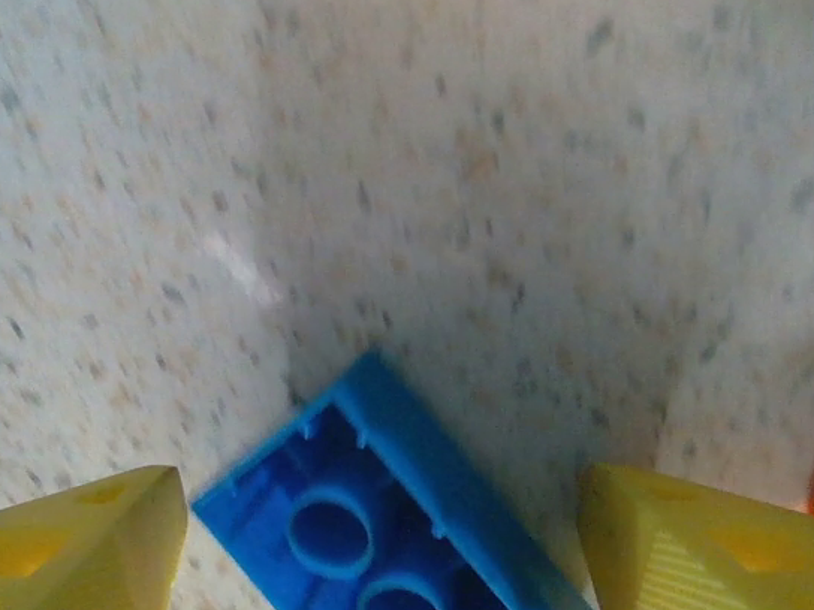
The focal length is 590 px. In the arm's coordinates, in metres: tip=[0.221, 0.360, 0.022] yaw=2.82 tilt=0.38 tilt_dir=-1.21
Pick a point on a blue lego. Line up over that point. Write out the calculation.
Blue lego: at (376, 524)
Spot straight below the gripper: (380, 493)
Offset right in the image ≈ 0.001 m
Offset up in the image ≈ 0.000 m
Image right, in the arm's axes = (cos(yaw), sin(yaw)) = (cos(2.82), sin(2.82)) = (-0.949, 0.316)
Image up, in the arm's axes = (-sin(yaw), cos(yaw)) = (-0.316, -0.949)
Move = offset right × image right + offset up × image up = 0.001 × (-0.949, 0.316) + 0.000 × (-0.316, -0.949) = (-0.001, 0.000) m
New position = tip + move = (0.221, 0.360) + (-0.001, 0.000) = (0.220, 0.360) m
Length of the move = √((-0.001)² + 0.000²) = 0.001 m
Lined up before the move (within 0.02 m)? 0.001 < 0.02, so yes
